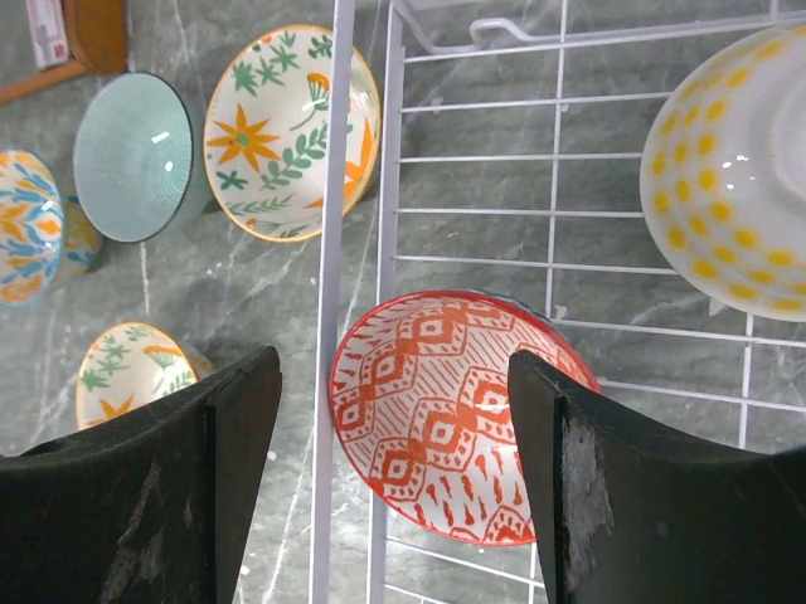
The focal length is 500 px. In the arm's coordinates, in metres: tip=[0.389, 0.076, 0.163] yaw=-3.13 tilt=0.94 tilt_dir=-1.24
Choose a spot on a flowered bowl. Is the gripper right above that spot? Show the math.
Flowered bowl: at (135, 365)
Where the gripper would land: (476, 334)
Error right in the image ≈ -0.276 m
Error up in the image ≈ -0.038 m
Image right, in the arm's axes = (cos(yaw), sin(yaw)) = (cos(-3.13), sin(-3.13)) = (-1.000, -0.012)
Image up, in the arm's axes = (-sin(yaw), cos(yaw)) = (0.012, -1.000)
Move = error right × image right + error up × image up = -0.276 × (-1.000, -0.012) + (-0.038) × (0.012, -1.000) = (0.276, 0.041) m
Target = tip + move = (0.389, 0.076) + (0.276, 0.041) = (0.665, 0.117) m
Length of the move = √(0.276² + 0.041²) = 0.279 m
Lined up (within 0.02 m)? 0.279 ≥ 0.02, so no
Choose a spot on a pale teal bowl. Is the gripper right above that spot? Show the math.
Pale teal bowl: at (139, 162)
Where the gripper would land: (476, 334)
Error right in the image ≈ -0.266 m
Error up in the image ≈ 0.113 m
Image right, in the arm's axes = (cos(yaw), sin(yaw)) = (cos(-3.13), sin(-3.13)) = (-1.000, -0.012)
Image up, in the arm's axes = (-sin(yaw), cos(yaw)) = (0.012, -1.000)
Move = error right × image right + error up × image up = -0.266 × (-1.000, -0.012) + 0.113 × (0.012, -1.000) = (0.267, -0.110) m
Target = tip + move = (0.389, 0.076) + (0.267, -0.110) = (0.656, -0.034) m
Length of the move = √(0.267² + (-0.110)²) = 0.289 m
Lined up (within 0.02 m)? 0.289 ≥ 0.02, so no
